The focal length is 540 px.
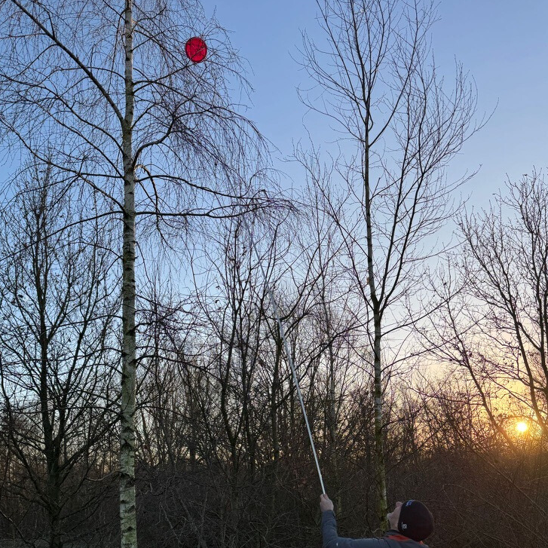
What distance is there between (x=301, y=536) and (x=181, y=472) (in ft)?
9.21

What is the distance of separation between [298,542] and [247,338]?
4.25m

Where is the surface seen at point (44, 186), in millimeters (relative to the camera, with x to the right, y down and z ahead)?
(-2086, -792, 4893)

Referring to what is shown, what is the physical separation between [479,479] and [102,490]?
8.06m

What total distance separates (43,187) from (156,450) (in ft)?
27.2

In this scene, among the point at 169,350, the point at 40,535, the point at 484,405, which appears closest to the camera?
the point at 169,350

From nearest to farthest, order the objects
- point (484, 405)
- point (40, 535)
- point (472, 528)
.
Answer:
point (40, 535) < point (472, 528) < point (484, 405)

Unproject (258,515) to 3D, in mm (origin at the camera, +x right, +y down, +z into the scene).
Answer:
(-261, 3982, 8928)

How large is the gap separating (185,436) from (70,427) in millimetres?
1777

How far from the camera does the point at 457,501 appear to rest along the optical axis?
37.5ft

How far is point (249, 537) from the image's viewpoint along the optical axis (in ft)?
27.3

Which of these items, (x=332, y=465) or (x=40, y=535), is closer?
(x=40, y=535)

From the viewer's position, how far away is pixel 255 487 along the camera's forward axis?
794 centimetres

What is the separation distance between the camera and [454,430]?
34.3ft

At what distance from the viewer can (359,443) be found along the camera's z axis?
12.0 metres

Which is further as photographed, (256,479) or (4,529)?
(4,529)

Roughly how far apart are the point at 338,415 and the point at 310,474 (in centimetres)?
320

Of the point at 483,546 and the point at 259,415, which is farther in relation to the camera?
the point at 483,546

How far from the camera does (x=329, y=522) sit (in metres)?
3.66

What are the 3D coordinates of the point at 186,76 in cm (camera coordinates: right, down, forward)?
(-90, -203, 555)

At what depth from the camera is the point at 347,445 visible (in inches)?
474

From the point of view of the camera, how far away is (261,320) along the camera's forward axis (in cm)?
897

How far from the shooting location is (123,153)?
17.7ft
